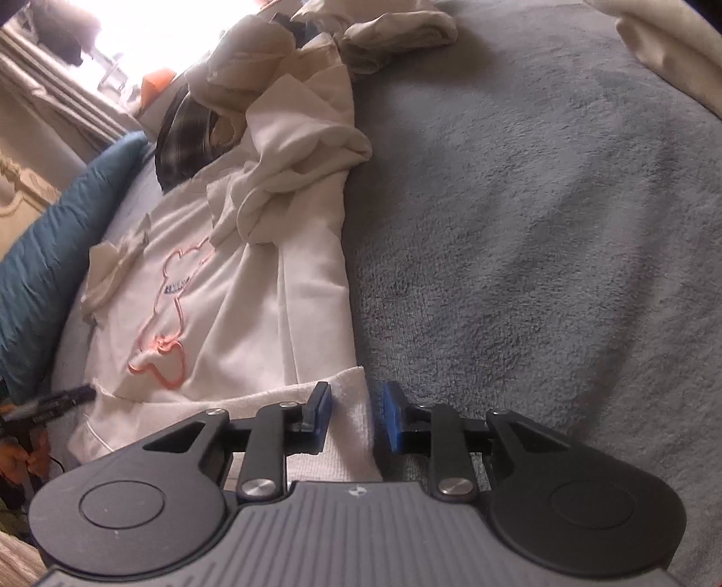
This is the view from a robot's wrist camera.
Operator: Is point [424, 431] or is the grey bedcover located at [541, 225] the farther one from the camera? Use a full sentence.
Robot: Checking point [424, 431] against the grey bedcover located at [541, 225], the farther from the camera turns out to be the grey bedcover located at [541, 225].
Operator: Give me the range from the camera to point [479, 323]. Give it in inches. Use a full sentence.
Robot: Along the camera's viewing axis, point [479, 323] is 6.1 inches out.
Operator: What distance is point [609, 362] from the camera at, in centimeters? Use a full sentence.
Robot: Point [609, 362] has a depth from the camera of 11.5 centimeters.
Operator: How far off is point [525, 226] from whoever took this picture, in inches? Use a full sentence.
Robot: Point [525, 226] lies at roughly 6.4 inches from the camera.
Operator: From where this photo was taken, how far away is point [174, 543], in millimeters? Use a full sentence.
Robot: Point [174, 543] lies at roughly 36 millimeters from the camera.
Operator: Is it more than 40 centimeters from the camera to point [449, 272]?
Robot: No
